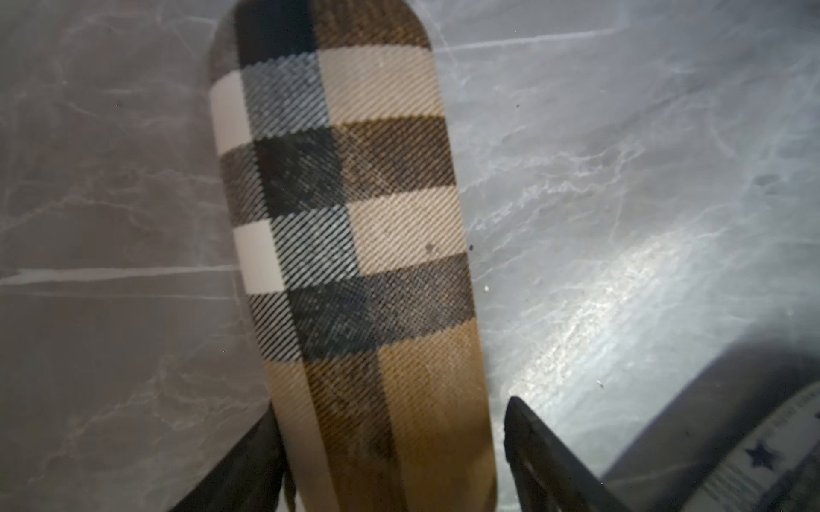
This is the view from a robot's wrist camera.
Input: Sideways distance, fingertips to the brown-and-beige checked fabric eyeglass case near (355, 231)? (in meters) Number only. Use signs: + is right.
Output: -0.011
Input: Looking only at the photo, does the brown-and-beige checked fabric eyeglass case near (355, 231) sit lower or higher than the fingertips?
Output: higher
